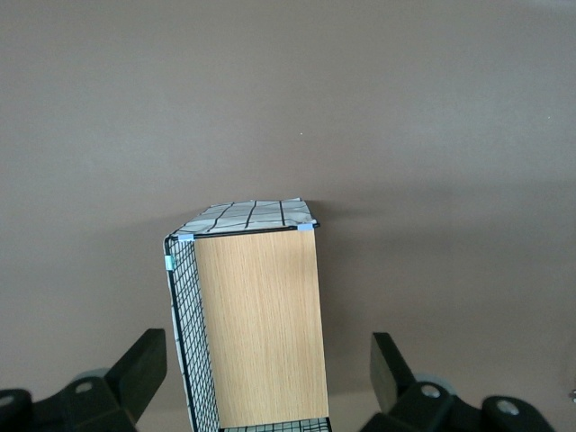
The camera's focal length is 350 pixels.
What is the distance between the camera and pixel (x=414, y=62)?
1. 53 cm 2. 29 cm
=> 1
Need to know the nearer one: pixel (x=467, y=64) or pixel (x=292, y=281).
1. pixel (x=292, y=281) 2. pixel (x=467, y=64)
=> 1
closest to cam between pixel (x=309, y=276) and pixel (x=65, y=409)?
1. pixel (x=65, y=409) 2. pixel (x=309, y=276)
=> 1
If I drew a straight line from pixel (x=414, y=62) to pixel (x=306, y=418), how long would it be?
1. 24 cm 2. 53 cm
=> 2
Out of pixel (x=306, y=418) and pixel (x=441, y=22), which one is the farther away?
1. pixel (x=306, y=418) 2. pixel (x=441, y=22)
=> 2
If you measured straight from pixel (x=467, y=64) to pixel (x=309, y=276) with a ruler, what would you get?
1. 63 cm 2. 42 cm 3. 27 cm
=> 2
